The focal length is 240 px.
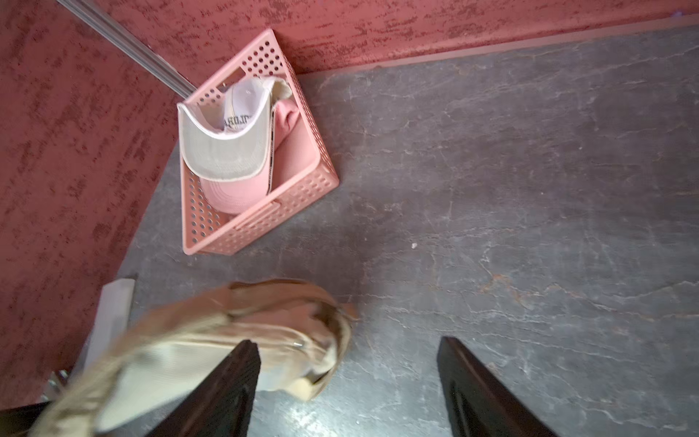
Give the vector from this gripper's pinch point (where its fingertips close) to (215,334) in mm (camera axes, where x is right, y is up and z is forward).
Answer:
(-81, -19, 57)

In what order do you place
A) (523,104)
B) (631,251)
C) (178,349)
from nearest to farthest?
(178,349), (631,251), (523,104)

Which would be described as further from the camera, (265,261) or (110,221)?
(110,221)

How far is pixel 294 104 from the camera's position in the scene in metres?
0.435

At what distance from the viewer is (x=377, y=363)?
291 millimetres

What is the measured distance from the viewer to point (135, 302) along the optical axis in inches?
20.32

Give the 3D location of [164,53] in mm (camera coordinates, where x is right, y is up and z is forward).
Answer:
(-463, 383, 625)

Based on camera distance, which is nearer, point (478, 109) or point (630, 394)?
point (630, 394)

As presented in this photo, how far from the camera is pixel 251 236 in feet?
1.336

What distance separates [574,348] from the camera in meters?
0.227

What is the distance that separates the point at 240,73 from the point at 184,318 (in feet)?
1.641

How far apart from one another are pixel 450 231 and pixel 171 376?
0.290 metres

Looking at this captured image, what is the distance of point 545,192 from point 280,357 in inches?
12.18

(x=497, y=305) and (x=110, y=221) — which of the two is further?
(x=110, y=221)

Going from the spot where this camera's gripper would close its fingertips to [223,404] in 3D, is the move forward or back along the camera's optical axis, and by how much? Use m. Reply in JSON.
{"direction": "back", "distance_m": 0.024}

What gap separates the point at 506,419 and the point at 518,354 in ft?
0.778

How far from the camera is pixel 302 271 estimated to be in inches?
14.62

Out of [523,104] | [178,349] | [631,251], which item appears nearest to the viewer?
[178,349]

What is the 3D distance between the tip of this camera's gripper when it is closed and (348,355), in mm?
241

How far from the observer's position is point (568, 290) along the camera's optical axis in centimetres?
24.1

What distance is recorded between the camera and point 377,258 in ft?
1.084

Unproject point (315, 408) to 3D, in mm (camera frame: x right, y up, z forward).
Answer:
(-36, -225, 304)

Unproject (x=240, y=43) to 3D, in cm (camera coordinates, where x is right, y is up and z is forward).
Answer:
(-22.2, 33.9, 52.2)

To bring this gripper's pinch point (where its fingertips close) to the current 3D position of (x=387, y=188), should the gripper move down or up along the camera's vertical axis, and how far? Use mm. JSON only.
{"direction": "up", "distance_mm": 85}

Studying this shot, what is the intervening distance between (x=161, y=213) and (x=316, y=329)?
0.582m

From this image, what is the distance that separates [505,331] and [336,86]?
439mm

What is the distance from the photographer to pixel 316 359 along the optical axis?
179 millimetres
